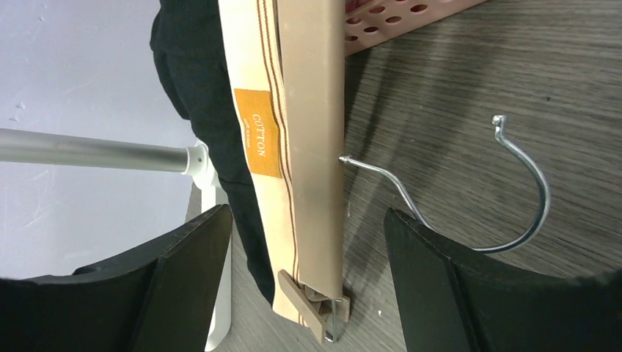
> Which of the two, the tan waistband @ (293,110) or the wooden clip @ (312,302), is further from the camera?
The wooden clip
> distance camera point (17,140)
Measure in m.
Approximately 0.223 metres
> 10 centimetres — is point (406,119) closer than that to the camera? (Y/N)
N
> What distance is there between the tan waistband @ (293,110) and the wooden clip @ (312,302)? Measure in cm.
Approximately 13.2 centimetres
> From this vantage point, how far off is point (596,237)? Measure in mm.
Approximately 124 millimetres
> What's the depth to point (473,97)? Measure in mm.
Approximately 160 millimetres
